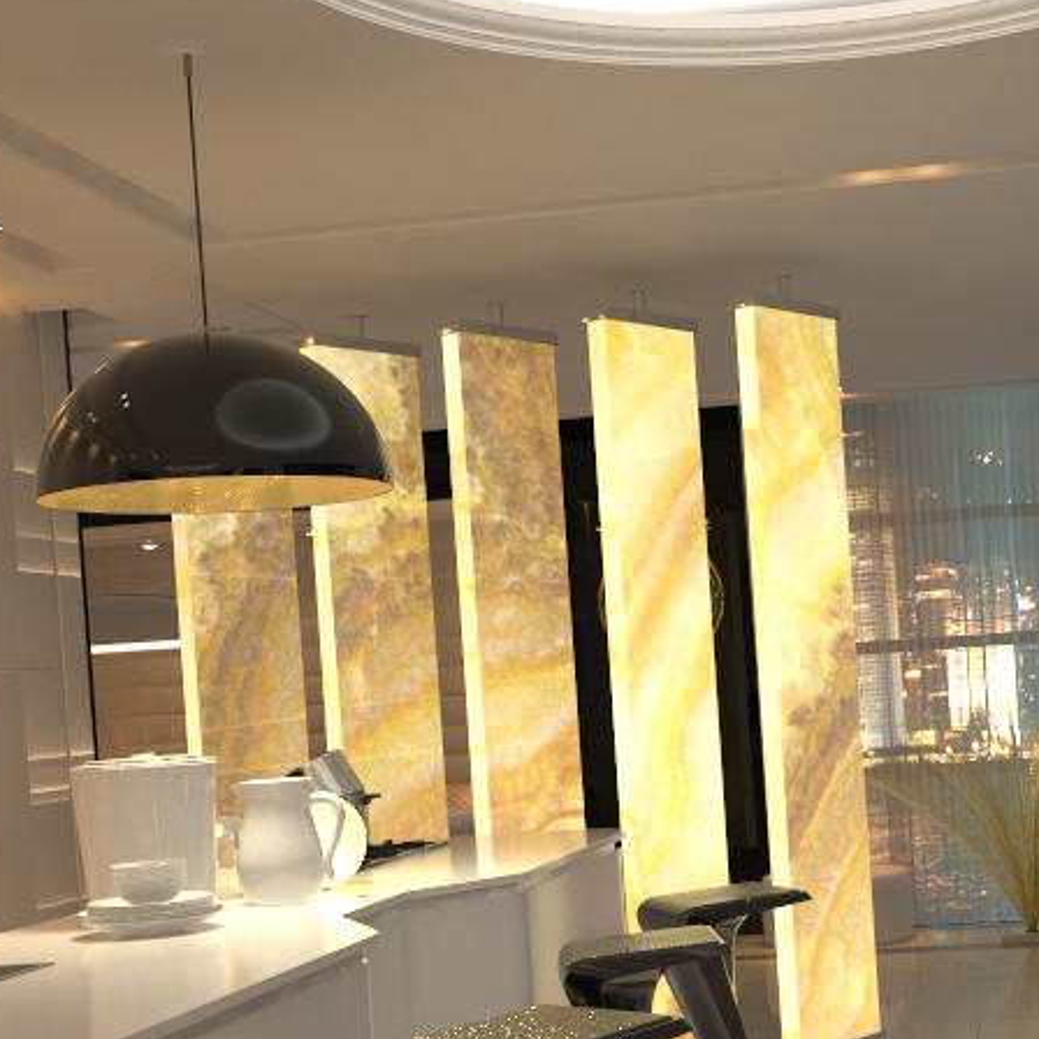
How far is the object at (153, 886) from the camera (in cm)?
385.1
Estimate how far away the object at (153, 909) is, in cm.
385.1
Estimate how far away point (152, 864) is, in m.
3.83
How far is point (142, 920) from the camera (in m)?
3.83
